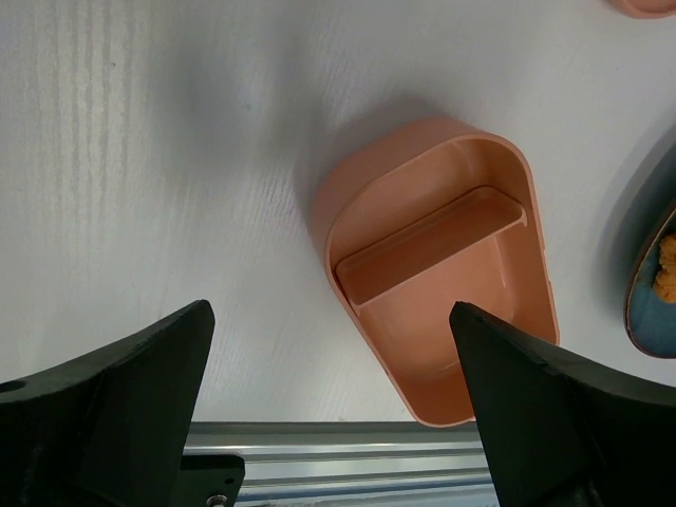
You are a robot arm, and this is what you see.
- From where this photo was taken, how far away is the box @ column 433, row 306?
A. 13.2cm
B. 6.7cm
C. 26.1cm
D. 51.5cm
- C
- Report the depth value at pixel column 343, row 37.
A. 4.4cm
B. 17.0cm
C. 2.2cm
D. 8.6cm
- B
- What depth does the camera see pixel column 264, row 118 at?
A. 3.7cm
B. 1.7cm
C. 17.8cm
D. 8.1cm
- C
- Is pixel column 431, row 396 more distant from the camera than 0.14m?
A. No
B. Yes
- B
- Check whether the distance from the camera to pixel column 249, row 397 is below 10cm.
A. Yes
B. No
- B
